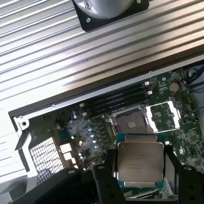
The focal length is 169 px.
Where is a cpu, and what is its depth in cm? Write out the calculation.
Pixel: (140, 163)
Edge pixels: (139, 135), (139, 187)
Span in pixels = 187 - 135 = 52 px
Physical span ≈ 4.8 cm
Distance = focal length × physical span / span in pixels = 169 × 4.8 / 52 = 15.6 cm
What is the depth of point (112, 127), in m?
0.37
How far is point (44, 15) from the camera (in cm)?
38.1
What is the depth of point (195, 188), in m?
0.09
